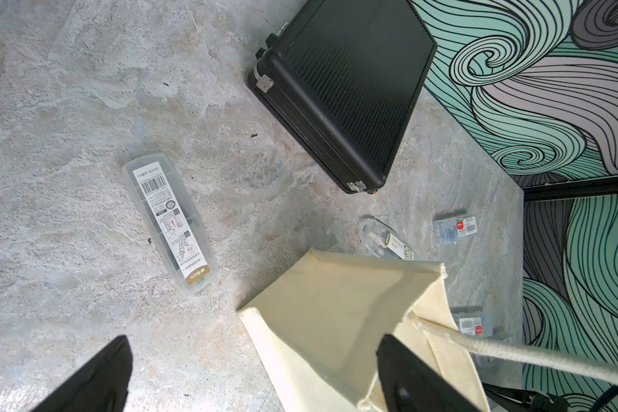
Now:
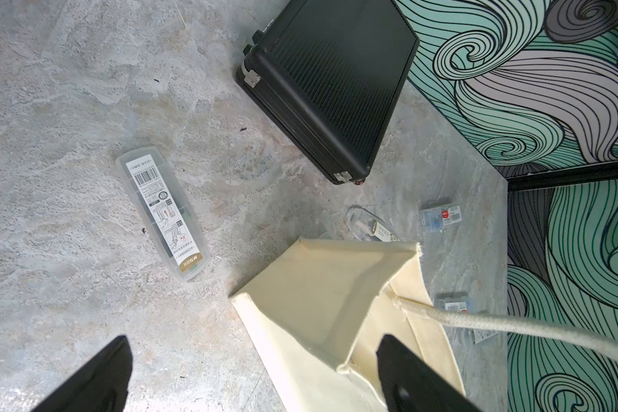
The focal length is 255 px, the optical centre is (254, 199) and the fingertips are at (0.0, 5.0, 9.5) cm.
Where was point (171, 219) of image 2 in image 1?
[178, 229]
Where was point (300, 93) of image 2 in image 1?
[314, 99]
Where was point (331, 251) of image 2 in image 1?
[345, 266]
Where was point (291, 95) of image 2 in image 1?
[304, 100]
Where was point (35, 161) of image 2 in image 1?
[38, 167]
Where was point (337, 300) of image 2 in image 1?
[354, 322]
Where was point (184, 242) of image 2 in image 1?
[191, 254]
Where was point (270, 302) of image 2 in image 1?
[279, 318]
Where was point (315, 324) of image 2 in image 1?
[330, 347]
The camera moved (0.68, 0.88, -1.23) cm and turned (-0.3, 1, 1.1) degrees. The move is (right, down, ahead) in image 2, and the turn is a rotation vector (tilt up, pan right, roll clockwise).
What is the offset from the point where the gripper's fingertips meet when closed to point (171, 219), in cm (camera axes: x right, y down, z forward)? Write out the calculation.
Match in image 1: (178, 229)
Lens distortion: small
With the camera's turn undone = (178, 229) rotated by (0.3, -1, -1.1) degrees = (174, 229)
Parallax in y = 229 - 219 = 10 px
Pixels from centre = 229 - 199 = 30 px
Depth = (focal length · move down - pixels from centre · move ahead) / parallax = (255 · 0.88 - 30 · (-1.23)) / 10 = (224.4 - (-36.9)) / 10 = 261.3 / 10 = 26.1 cm
Right of the camera = (x - centre x) · depth / focal length = (171 - 254) · 26.1 / 255 = -8.5 cm
Down from the camera = (y - centre y) · depth / focal length = (219 - 199) · 26.1 / 255 = 2.0 cm
From the fingertips = (right, down, depth) - fingertips = (-8.5, 2.0, 26.1) - (0.0, 5.0, 9.5) = (-8.5, -3.0, 16.6) cm
Is that point where the fingertips would close? no
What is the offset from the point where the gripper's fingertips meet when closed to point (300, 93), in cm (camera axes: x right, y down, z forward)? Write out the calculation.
Match in image 1: (314, 99)
Lens distortion: small
With the camera's turn undone = (314, 99) rotated by (0.3, -1, -1.1) degrees = (308, 97)
Parallax in x = 308 - 300 = 8 px, too small to triangulate
Depth ≈ 29.6 cm
Right of the camera ≈ 5.4 cm
Down from the camera ≈ -11.5 cm
From the fingertips = (right, down, depth) - fingertips = (5.4, -11.5, 29.6) - (0.0, 5.0, 9.5) = (5.4, -16.5, 20.1) cm
Is that point where the fingertips would close? no
